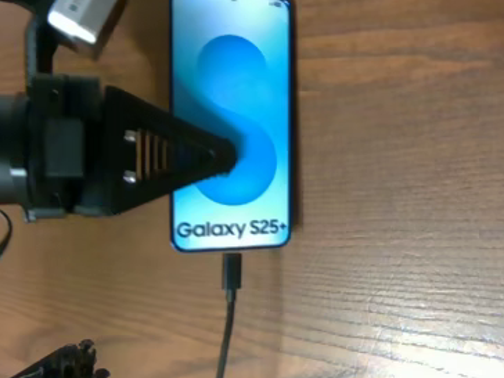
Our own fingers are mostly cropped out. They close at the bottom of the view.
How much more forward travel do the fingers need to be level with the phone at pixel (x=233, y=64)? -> Roughly 21.2 cm.
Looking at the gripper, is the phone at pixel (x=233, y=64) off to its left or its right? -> Left.
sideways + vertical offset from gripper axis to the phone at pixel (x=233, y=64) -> Left by 4.1 cm, then up by 3.6 cm.
